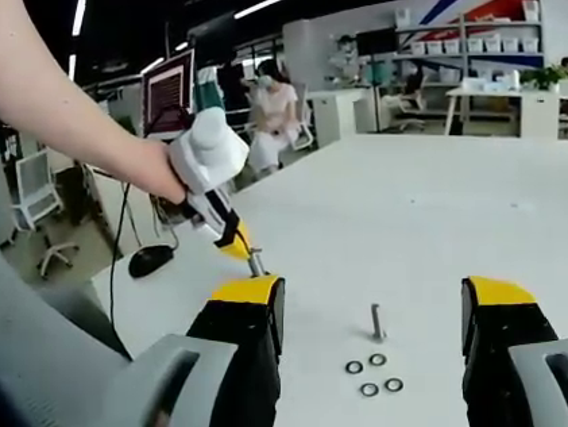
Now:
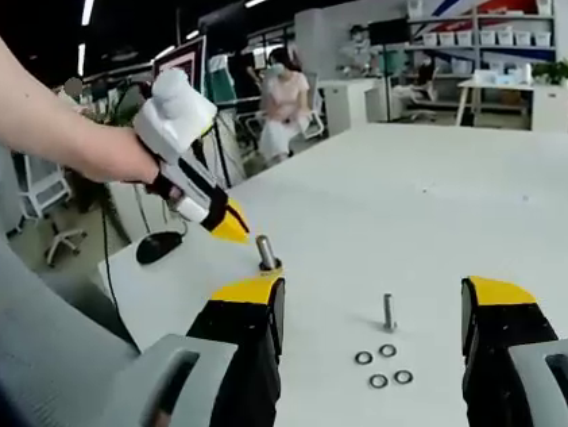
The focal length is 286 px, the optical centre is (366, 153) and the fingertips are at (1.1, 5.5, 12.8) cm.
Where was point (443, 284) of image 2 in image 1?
[432, 292]
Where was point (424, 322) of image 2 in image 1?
[414, 331]
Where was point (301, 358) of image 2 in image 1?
[296, 368]
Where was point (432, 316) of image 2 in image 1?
[422, 325]
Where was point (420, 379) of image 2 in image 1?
[410, 387]
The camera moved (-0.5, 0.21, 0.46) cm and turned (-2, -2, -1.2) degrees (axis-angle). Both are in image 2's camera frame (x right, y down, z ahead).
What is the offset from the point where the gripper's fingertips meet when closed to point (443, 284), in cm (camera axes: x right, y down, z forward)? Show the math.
In image 1: (432, 292)
Lens distortion: too large to triangulate
Depth by eye ≈ 34.4 cm
Right of the camera ≈ 10.3 cm
Down from the camera ≈ 17.5 cm
Offset = (right, down, depth) - fingertips = (10.3, 17.5, 34.4) - (1.1, 5.5, 12.8) = (9.2, 12.0, 21.6) cm
If I closed now, would that point be between the fingertips? no
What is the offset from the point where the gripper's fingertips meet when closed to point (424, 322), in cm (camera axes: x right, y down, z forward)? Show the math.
In image 1: (414, 331)
Lens distortion: too large to triangulate
Depth by eye ≈ 28.7 cm
Right of the camera ≈ 6.8 cm
Down from the camera ≈ 19.7 cm
Offset = (right, down, depth) - fingertips = (6.8, 19.7, 28.7) - (1.1, 5.5, 12.8) = (5.7, 14.2, 15.9) cm
If I closed now, would that point be between the fingertips? no
